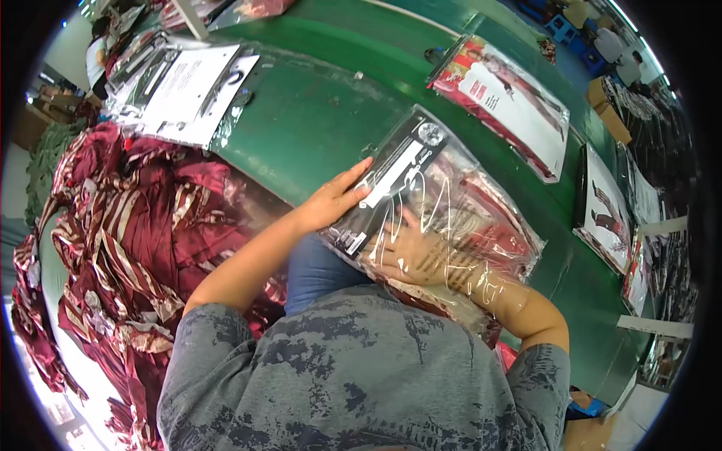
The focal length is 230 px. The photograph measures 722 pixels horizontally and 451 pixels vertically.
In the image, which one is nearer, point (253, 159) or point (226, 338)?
point (226, 338)

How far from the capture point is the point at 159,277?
1.340ft

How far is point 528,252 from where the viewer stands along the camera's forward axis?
0.338m

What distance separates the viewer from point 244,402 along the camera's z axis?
0.443ft

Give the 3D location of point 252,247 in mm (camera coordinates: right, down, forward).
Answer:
(-147, 25, 319)

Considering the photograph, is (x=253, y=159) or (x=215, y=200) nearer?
(x=253, y=159)

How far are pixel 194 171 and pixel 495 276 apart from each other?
0.749 metres

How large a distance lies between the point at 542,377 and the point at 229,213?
0.757 meters

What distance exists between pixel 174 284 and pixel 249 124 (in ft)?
1.401

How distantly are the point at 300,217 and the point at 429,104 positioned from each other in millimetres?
390

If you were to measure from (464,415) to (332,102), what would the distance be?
0.577 meters

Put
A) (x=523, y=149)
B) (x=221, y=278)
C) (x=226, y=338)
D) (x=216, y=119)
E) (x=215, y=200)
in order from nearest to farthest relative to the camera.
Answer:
(x=226, y=338), (x=221, y=278), (x=523, y=149), (x=216, y=119), (x=215, y=200)

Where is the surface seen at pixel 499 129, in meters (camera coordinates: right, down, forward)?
(0.341, -0.235, 0.417)

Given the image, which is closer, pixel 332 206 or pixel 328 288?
pixel 332 206

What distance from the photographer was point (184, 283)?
45.0cm

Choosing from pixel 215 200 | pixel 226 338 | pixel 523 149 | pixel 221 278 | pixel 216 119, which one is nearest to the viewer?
pixel 226 338

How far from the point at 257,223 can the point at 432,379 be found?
1.900ft

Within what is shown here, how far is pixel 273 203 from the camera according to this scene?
0.694 m

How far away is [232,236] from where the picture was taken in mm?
542

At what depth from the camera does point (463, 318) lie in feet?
1.110

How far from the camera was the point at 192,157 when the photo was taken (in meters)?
0.652

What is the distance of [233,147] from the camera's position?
1.505 ft

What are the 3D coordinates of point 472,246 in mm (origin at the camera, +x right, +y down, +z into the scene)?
(202, 26, 350)
